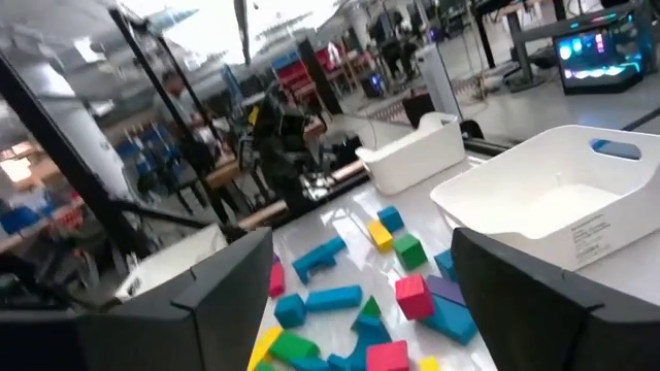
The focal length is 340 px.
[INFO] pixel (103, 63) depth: 304 cm
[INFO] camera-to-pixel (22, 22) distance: 283 cm
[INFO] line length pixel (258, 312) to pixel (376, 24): 392 cm
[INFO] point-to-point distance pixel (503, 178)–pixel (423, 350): 24 cm
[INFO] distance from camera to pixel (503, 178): 43 cm
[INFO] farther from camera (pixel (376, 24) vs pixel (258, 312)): pixel (376, 24)
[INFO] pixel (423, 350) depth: 32 cm
